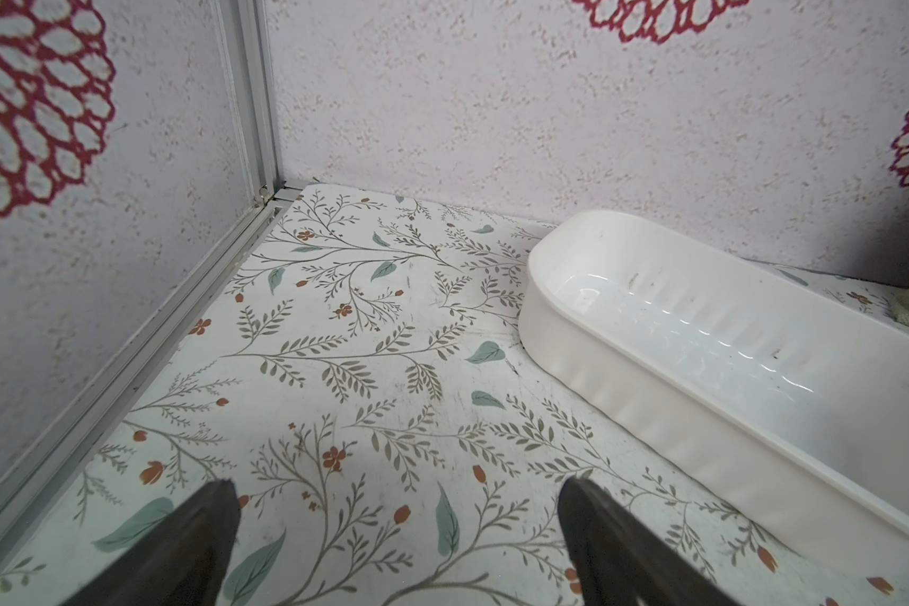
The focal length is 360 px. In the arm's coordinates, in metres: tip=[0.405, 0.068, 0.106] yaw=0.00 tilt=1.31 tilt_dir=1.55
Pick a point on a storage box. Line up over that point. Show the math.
Storage box: at (696, 335)
Spot straight below the gripper: (390, 591)
Gap right in the picture: about 0.254 m
Gap up in the picture: about 0.167 m
Picture right, in the arm's axes = (cos(yaw), sin(yaw)) = (cos(0.00), sin(0.00)) = (1.000, 0.000)
Picture up, in the arm's axes = (-sin(yaw), cos(yaw)) = (0.000, 1.000)
Move = gap right * picture right + gap up * picture up = 0.254 * (1.000, 0.000) + 0.167 * (0.000, 1.000) = (0.254, 0.167) m
Target = tip + move = (0.405, 0.068) + (0.254, 0.167) = (0.659, 0.235) m
Length of the move = sqrt(0.254^2 + 0.167^2) = 0.304 m
Lined up before the move (within 0.02 m)? 0.304 >= 0.02, so no
